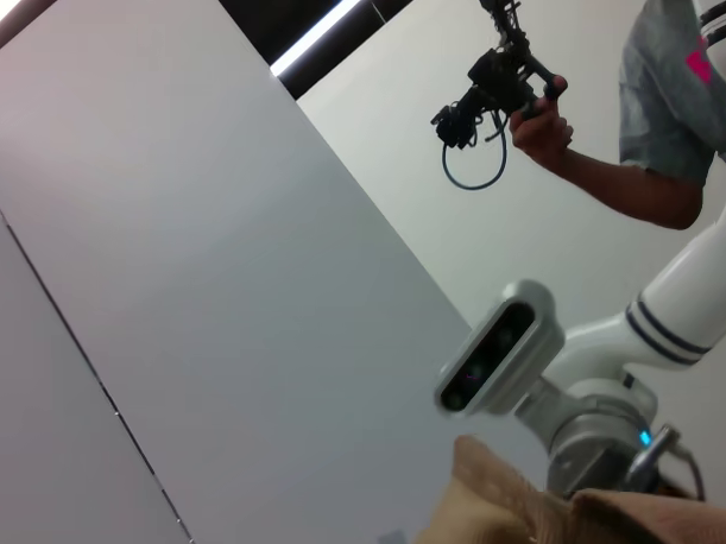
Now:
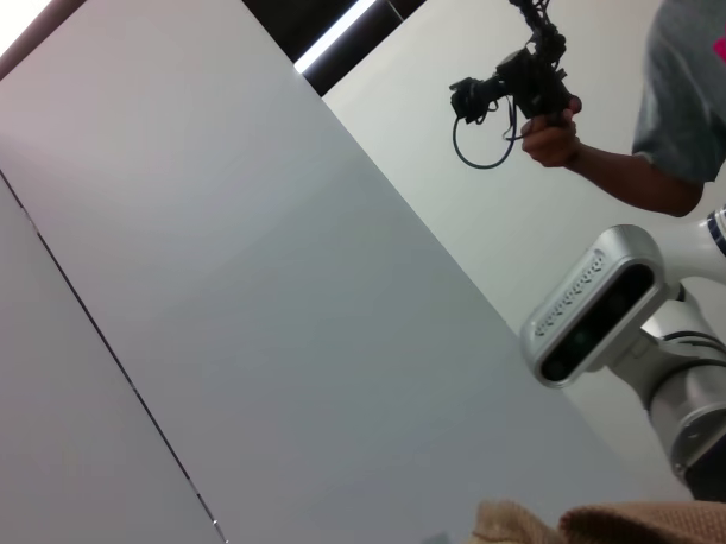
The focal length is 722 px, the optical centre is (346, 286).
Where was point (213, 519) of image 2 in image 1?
[178, 516]
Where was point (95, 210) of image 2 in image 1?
[67, 205]
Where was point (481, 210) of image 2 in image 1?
[455, 215]
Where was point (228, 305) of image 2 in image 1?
[197, 303]
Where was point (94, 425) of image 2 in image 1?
[59, 419]
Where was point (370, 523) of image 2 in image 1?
[330, 520]
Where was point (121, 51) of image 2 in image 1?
[98, 47]
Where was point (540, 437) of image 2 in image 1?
[497, 440]
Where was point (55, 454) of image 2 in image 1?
[18, 446]
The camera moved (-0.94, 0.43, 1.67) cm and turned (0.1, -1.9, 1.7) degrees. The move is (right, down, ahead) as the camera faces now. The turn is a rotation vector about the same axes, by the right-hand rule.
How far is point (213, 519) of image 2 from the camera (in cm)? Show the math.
Match in image 1: (178, 516)
Lens distortion: small
Without the rotation = (178, 516) rotated by (-0.1, 1.9, -1.7) degrees = (210, 520)
Parallax in x = 210 - 213 = -3 px, too small to triangulate
Estimated depth: about 82.6 cm
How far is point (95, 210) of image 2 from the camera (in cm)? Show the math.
Match in image 1: (67, 205)
Lens distortion: small
Without the rotation = (67, 205) rotated by (-0.1, 1.9, -1.7) degrees = (92, 215)
Parallax in y = 215 - 210 = 5 px, too small to triangulate
Estimated depth: about 93.6 cm
